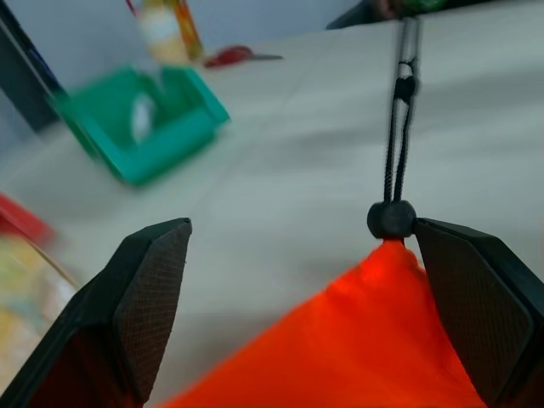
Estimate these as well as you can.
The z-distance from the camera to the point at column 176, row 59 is 23.0 inches.
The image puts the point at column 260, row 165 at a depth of 12.0 inches.
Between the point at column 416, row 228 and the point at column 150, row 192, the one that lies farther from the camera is the point at column 150, row 192.
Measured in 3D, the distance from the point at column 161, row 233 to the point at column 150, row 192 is 9.9 inches.
